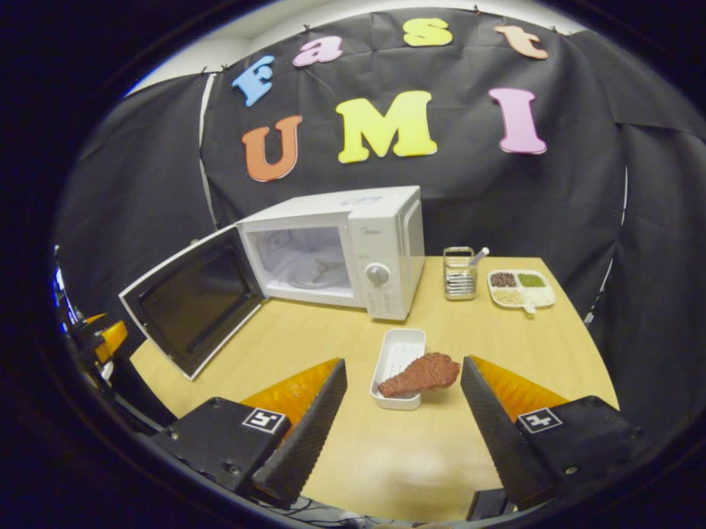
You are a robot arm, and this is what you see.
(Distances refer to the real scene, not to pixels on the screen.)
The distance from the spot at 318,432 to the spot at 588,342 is 48.3 centimetres.
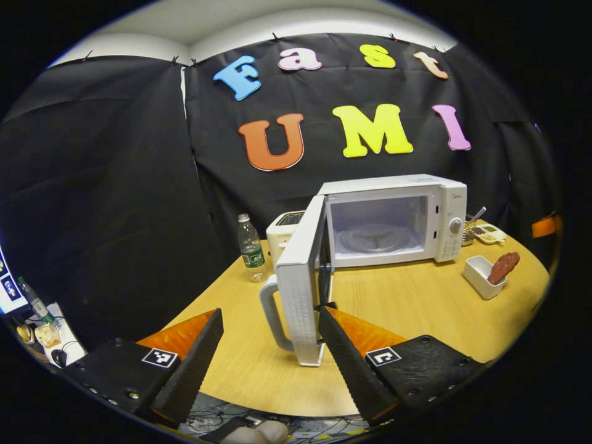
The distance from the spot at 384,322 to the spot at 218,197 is 86.6 centimetres.
